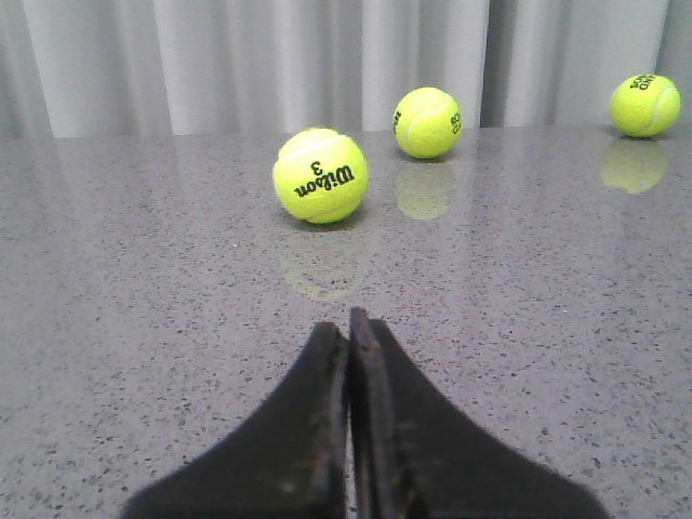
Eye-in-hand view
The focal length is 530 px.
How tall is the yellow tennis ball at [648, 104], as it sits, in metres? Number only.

0.061

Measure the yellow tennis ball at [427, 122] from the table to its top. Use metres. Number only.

0.063

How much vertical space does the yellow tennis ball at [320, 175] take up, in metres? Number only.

0.065

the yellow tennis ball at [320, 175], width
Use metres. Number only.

0.067

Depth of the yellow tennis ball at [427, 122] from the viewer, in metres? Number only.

0.501

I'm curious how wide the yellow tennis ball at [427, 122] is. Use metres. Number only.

0.065

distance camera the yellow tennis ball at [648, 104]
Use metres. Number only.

0.544

